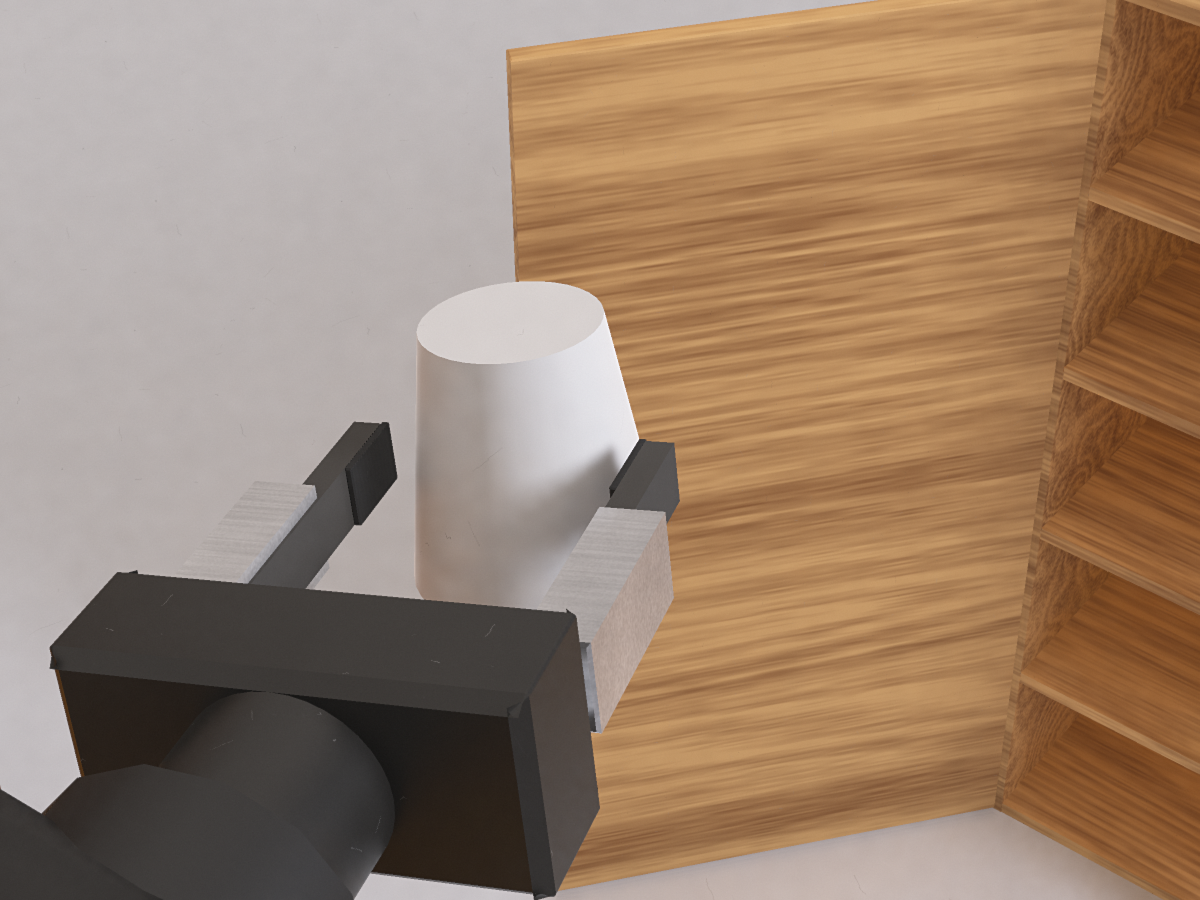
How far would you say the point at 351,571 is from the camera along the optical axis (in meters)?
2.17

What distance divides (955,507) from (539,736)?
119.1cm

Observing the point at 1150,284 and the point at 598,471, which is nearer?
the point at 598,471

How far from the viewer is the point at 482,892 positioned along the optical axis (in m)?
1.90

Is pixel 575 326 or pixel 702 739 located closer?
pixel 575 326

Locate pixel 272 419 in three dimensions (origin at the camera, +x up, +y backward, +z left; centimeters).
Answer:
(2.9, -233.9, 31.3)

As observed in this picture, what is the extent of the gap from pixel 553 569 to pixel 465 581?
0.089 ft

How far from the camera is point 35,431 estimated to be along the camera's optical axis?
232.9cm

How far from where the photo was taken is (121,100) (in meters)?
2.78

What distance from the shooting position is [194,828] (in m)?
0.51

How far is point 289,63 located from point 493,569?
220.5cm

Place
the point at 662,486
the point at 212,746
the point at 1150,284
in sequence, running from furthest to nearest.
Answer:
the point at 1150,284, the point at 662,486, the point at 212,746

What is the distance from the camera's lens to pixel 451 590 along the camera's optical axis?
71.7 cm

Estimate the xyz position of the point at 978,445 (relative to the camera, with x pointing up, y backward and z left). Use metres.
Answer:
(0.003, -1.693, -0.262)

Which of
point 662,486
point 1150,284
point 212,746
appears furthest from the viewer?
point 1150,284

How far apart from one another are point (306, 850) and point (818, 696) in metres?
1.32

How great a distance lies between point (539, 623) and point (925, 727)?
4.350 feet

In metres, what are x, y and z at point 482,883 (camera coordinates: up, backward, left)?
(-0.104, -0.585, 0.028)

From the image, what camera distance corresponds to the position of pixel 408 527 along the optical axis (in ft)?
7.28

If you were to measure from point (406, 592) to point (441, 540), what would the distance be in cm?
144.9

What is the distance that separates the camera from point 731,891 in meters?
1.89

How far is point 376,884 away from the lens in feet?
6.25
